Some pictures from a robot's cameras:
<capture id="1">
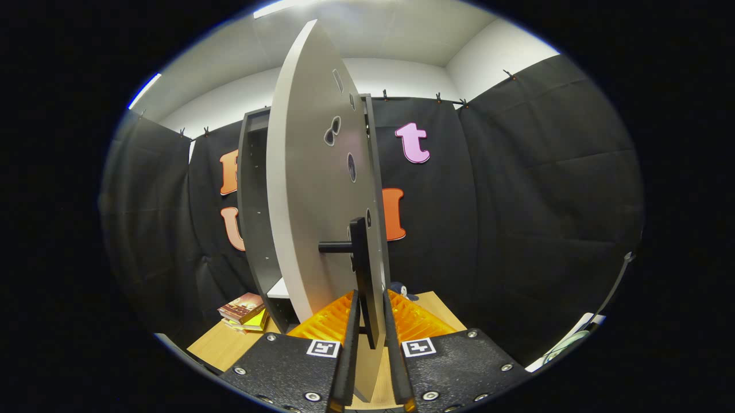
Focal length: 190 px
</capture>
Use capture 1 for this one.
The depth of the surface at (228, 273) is 89 centimetres.
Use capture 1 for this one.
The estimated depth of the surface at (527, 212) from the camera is 63 centimetres.
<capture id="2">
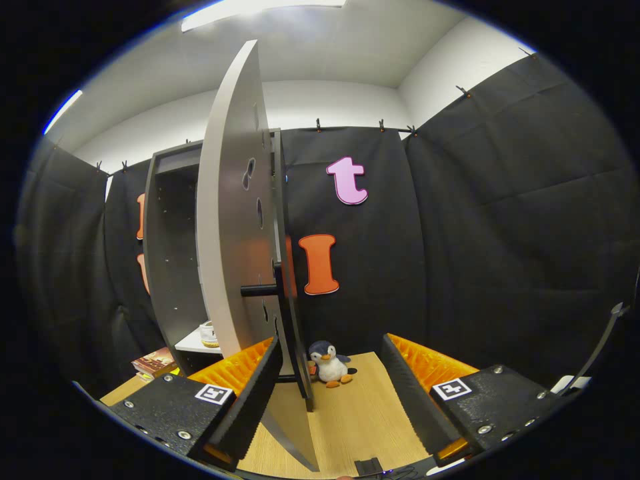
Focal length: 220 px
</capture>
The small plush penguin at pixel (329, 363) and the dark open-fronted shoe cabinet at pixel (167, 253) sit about 69 centimetres from each other.
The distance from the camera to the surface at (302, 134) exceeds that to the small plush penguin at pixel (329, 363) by 34 centimetres.
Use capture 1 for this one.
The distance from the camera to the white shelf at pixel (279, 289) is 50 centimetres.
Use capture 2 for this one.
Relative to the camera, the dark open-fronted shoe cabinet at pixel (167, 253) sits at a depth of 52 centimetres.
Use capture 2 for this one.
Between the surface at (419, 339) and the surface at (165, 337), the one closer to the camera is the surface at (165, 337).
